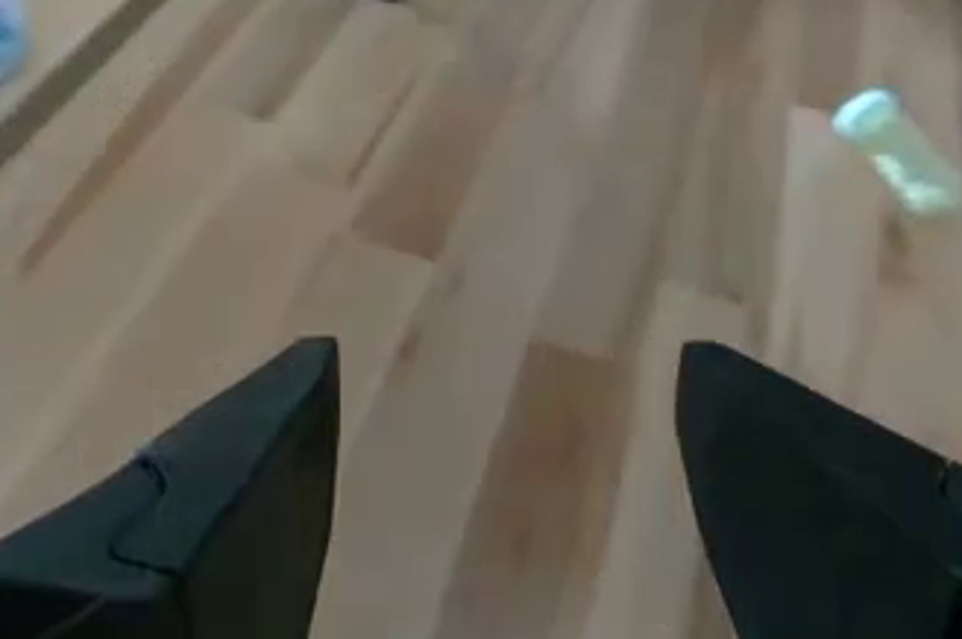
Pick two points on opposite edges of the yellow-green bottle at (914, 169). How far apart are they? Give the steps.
Real span: about 6.8 cm
Opposite edges: (852, 98), (951, 210)
Span in pixels = sqrt((951 - 852)^2 + (210 - 98)^2) = 149 px
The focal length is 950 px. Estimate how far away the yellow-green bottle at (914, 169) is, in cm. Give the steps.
Distance = focal length * real span / span in pixels = 950 * 6.8 / 149 = 43.4 cm
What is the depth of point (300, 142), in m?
0.411
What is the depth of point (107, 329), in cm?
33.3
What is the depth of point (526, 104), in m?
0.449
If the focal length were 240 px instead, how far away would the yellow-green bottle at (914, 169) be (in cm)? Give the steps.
Distance = focal length * real span / span in pixels = 240 * 6.8 / 149 = 11.0 cm
